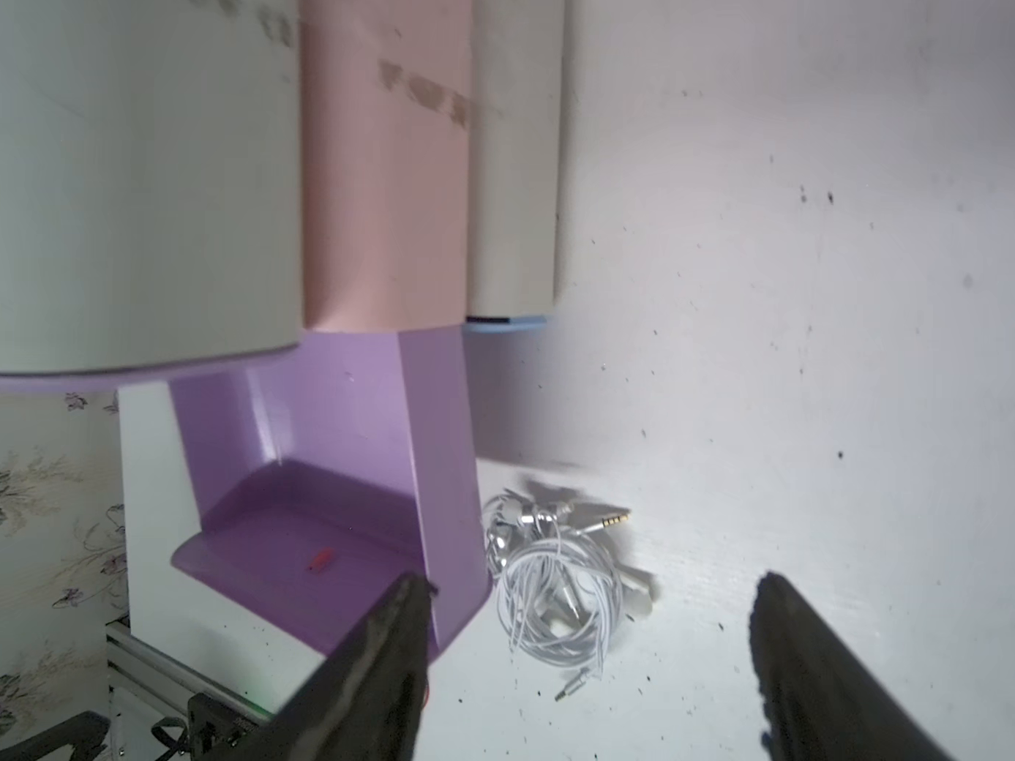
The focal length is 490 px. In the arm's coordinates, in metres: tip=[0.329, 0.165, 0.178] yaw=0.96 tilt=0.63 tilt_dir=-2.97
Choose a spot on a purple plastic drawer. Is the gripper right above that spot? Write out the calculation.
Purple plastic drawer: pixel (329, 439)
Spot straight below the gripper: (739, 419)
Gap right in the picture ≈ -0.221 m
Gap up in the picture ≈ -0.022 m
Picture right, in the arm's axes = (cos(yaw), sin(yaw)) = (cos(0.96), sin(0.96)) = (0.574, 0.819)
Picture up, in the arm's axes = (-sin(yaw), cos(yaw)) = (-0.819, 0.574)
Move = gap right * picture right + gap up * picture up = -0.221 * (0.574, 0.819) + (-0.022) * (-0.819, 0.574) = (-0.109, -0.194) m
Target = tip + move = (0.329, 0.165) + (-0.109, -0.194) = (0.220, -0.029) m
Length of the move = sqrt((-0.109)^2 + (-0.194)^2) = 0.223 m
Lined up (within 0.02 m)? 0.223 >= 0.02, so no
